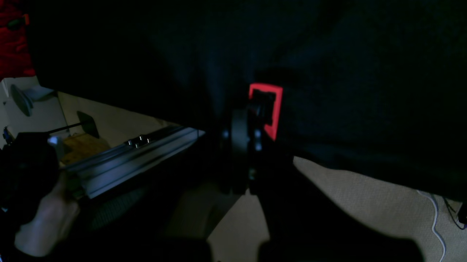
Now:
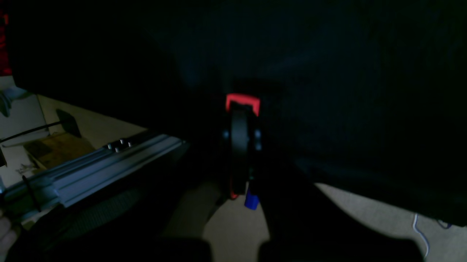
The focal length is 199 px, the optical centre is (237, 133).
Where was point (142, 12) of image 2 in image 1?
[168, 11]
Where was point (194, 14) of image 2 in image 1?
[217, 10]
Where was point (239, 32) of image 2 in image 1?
[260, 25]
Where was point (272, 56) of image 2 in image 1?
[292, 46]
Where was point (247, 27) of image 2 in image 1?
[269, 19]
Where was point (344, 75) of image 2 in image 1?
[363, 59]
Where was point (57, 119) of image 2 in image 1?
[78, 121]
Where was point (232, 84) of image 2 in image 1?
[253, 74]
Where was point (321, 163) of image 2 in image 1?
[340, 147]
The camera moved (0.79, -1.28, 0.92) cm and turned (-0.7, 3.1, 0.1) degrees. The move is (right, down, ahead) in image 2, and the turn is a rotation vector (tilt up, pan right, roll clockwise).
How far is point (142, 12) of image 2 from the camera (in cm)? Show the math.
In image 1: (168, 11)
Lens distortion: small
Without the rotation = (168, 11) rotated by (0.7, -3.1, -0.1) degrees = (155, 5)
Shift in x = 155 - 142 = 13 px
Pixels from centre = 155 - 237 = -82 px
Depth = (focal length · move right - pixels from centre · move ahead) / shift = (199 · 0.79 - (-82) · 0.92) / 13 = (157.21 - (-75.44)) / 13 = 232.65 / 13 = 17.9 cm
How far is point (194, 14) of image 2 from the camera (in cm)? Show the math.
In image 1: (217, 10)
Lens distortion: small
Without the rotation = (217, 10) rotated by (0.7, -3.1, -0.1) degrees = (206, 6)
Shift in x = 206 - 194 = 12 px
Pixels from centre = 206 - 237 = -31 px
Depth = (focal length · move right - pixels from centre · move ahead) / shift = (199 · 0.79 - (-31) · 0.92) / 12 = (157.21 - (-28.52)) / 12 = 185.73 / 12 = 15.5 cm
